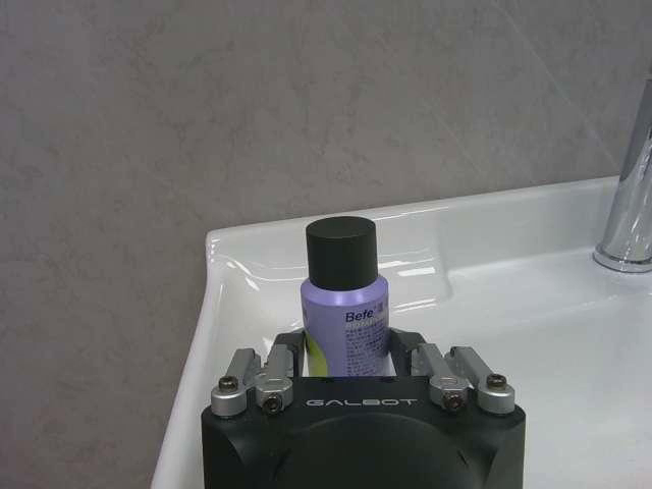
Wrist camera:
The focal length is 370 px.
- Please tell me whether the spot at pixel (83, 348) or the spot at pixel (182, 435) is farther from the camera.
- the spot at pixel (83, 348)
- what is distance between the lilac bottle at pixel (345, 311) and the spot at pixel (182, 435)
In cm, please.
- around 9.8 cm
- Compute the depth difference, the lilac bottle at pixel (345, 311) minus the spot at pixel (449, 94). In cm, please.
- around -14.4 cm
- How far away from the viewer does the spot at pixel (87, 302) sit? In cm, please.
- around 33.7 cm
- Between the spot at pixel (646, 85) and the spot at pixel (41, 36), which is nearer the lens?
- the spot at pixel (41, 36)
